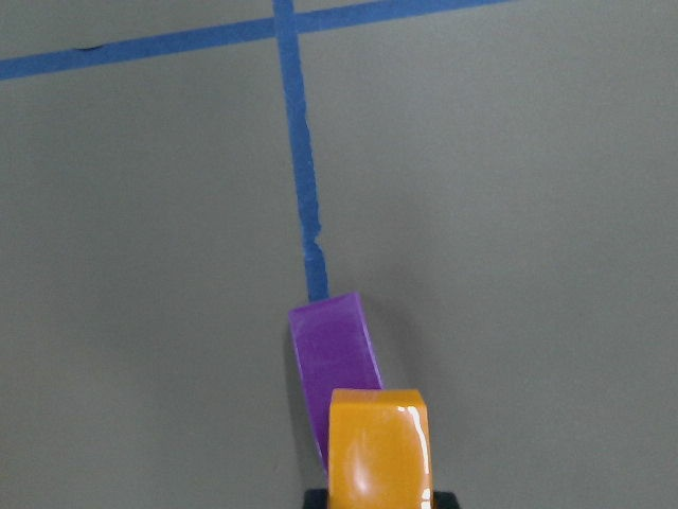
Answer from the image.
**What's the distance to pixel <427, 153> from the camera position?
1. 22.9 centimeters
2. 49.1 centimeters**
1.

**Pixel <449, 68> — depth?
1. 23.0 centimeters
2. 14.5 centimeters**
1.

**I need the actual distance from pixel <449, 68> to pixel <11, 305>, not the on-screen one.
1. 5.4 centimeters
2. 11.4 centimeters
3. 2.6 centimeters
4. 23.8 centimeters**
4.

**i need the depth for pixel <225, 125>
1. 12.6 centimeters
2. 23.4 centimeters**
2.

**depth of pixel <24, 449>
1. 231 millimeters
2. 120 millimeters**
1.

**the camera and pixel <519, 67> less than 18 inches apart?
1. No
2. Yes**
2.

